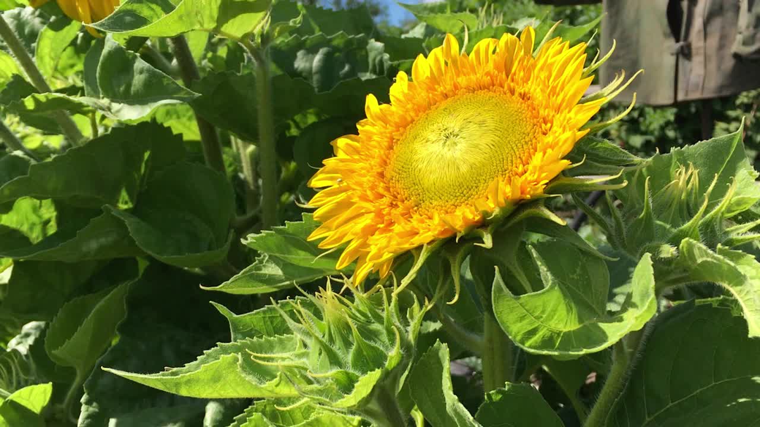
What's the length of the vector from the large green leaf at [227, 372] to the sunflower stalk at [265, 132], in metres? Approx. 0.242 m
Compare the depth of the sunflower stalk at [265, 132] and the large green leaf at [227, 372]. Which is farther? The sunflower stalk
